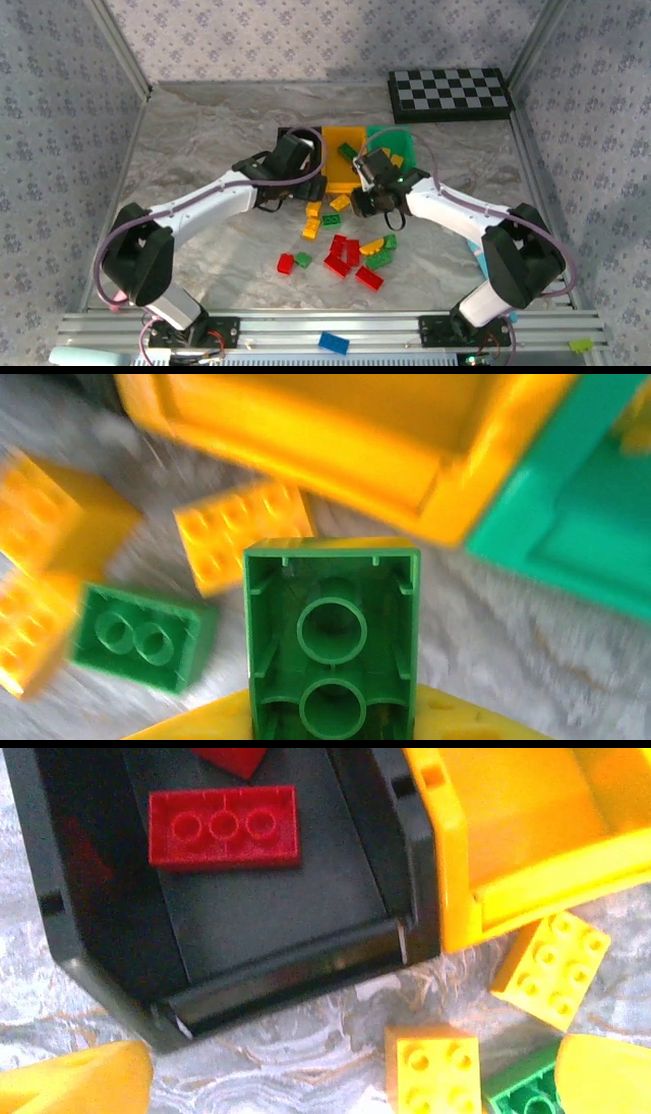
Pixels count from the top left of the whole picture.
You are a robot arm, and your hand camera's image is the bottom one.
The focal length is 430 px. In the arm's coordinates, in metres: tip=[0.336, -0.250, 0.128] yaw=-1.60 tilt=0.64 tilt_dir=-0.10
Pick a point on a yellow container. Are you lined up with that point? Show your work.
Yellow container: at (448, 858)
Where the gripper would land if it went straight down: (338, 1021)
Gap right in the picture ≈ 0.034 m
Gap up in the picture ≈ 0.057 m
Picture right, in the arm's axes = (cos(yaw), sin(yaw)) = (cos(-1.60), sin(-1.60)) = (-0.029, -1.000)
Picture up, in the arm's axes = (-sin(yaw), cos(yaw)) = (1.000, -0.029)
Move = gap right × picture right + gap up × picture up = 0.034 × (-0.029, -1.000) + 0.057 × (1.000, -0.029) = (0.056, -0.036) m
Target = tip + move = (0.336, -0.250) + (0.056, -0.036) = (0.392, -0.286) m
Length of the move = √(0.056² + (-0.036)²) = 0.067 m
Lined up (within 0.02 m)? 0.067 ≥ 0.02, so no
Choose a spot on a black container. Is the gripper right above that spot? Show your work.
Black container: at (57, 934)
Where the gripper would land if it went straight down: (338, 1021)
Gap right in the picture ≈ -0.085 m
Gap up in the picture ≈ 0.032 m
Picture right, in the arm's axes = (cos(yaw), sin(yaw)) = (cos(-1.60), sin(-1.60)) = (-0.029, -1.000)
Picture up, in the arm's axes = (-sin(yaw), cos(yaw)) = (1.000, -0.029)
Move = gap right × picture right + gap up × picture up = -0.085 × (-0.029, -1.000) + 0.032 × (1.000, -0.029) = (0.034, 0.084) m
Target = tip + move = (0.336, -0.250) + (0.034, 0.084) = (0.370, -0.166) m
Length of the move = √(0.034² + 0.084²) = 0.091 m
Lined up (within 0.02 m)? 0.091 ≥ 0.02, so no
